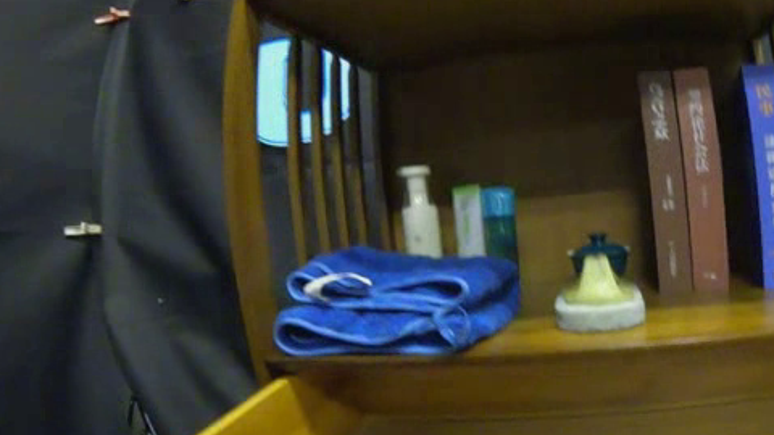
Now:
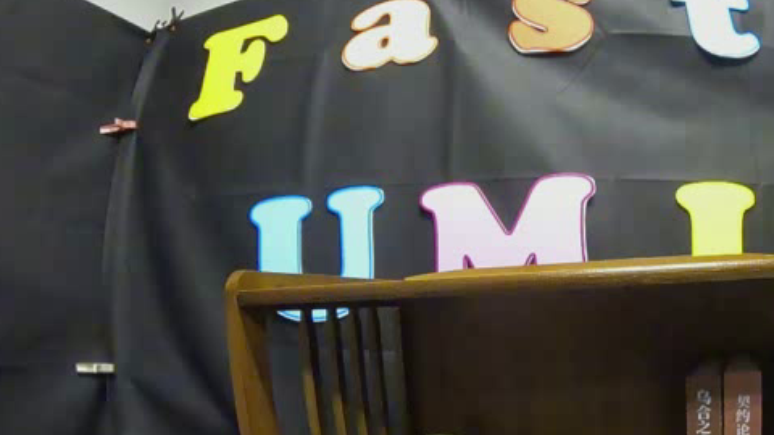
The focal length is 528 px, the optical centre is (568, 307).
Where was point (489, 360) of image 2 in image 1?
[460, 119]
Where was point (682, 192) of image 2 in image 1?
hidden
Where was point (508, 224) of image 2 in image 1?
hidden
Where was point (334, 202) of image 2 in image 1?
hidden
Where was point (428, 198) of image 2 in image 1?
hidden
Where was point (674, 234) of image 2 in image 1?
hidden
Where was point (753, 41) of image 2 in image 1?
out of view
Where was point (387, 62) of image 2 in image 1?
out of view
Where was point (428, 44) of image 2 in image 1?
out of view
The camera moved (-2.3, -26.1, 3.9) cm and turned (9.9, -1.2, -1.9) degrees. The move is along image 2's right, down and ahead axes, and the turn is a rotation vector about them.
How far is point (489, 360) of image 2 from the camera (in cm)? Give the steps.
In image 1: (460, 119)
Lens distortion: too large to triangulate
Estimated depth ≈ 68.7 cm
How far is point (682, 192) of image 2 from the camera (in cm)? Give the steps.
In image 1: hidden, so can't triangulate
Estimated depth ≈ 104.3 cm
